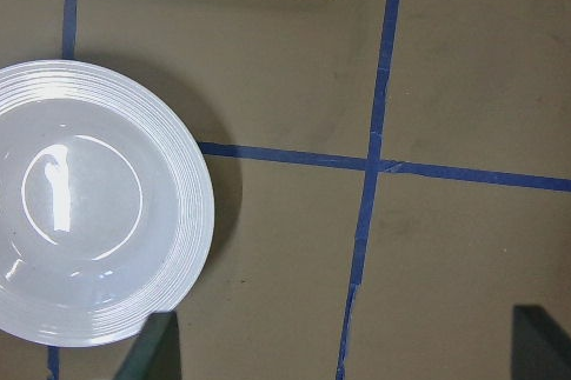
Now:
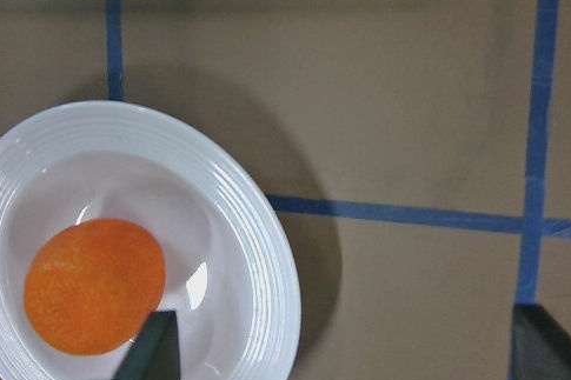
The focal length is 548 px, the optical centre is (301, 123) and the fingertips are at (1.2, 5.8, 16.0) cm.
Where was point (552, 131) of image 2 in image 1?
[388, 101]
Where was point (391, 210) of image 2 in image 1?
[280, 153]
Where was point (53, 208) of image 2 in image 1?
[12, 146]
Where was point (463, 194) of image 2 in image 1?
[329, 143]
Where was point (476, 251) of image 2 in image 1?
[335, 182]
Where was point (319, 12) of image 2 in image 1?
[238, 7]
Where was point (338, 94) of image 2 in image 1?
[247, 68]
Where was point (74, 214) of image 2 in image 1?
[30, 152]
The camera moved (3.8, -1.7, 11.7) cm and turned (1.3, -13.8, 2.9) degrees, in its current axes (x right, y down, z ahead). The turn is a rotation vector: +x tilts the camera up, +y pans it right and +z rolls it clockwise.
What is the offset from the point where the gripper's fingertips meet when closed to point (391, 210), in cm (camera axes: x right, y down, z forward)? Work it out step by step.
Match in image 1: (280, 153)
Lens distortion: small
Corrected for the turn = (280, 153) rotated by (-1.3, 13.8, -2.9) degrees = (415, 164)
Disparity in y = 164 − 210 = -46 px
Pixels from centre = 164 − 123 = 41 px
Depth = (focal length × move down − pixels from centre × move ahead) / disparity = (548 × (-1.7) − 41 × 11.7) / (-46) = (-931.6 − 479.7) / (-46) = -1411.3 / (-46) = 30.7 cm
Right of the camera = (x − centre x) × depth / focal length = (391 − 301) × 30.7 / 548 = 5.0 cm
Down from the camera = (y − centre y) × depth / focal length = (210 − 123) × 30.7 / 548 = 4.9 cm
From the fingertips = (right, down, depth) − fingertips = (5.0, 4.9, 30.7) − (1.2, 5.8, 16.0) = (3.8, -0.9, 14.7) cm
Would the fingertips close on that exact spot? no
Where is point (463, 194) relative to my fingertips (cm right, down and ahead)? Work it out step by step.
Match in image 1: (329, 143)
Lens distortion: small
Corrected for the turn = (329, 143) rotated by (-1.3, 13.8, -2.9) degrees = (467, 152)
Disparity in y = 152 − 194 = -42 px
Pixels from centre = 152 − 123 = 29 px
Depth = (focal length × move down − pixels from centre × move ahead) / disparity = (548 × (-1.7) − 29 × 11.7) / (-42) = (-931.6 − 339.3) / (-42) = -1270.9 / (-42) = 30.3 cm
Right of the camera = (x − centre x) × depth / focal length = (463 − 301) × 30.3 / 548 = 9.0 cm
Down from the camera = (y − centre y) × depth / focal length = (194 − 123) × 30.3 / 548 = 3.9 cm
From the fingertips = (right, down, depth) − fingertips = (9.0, 3.9, 30.3) − (1.2, 5.8, 16.0) = (7.8, -1.9, 14.3) cm
Would the fingertips close on that exact spot? no
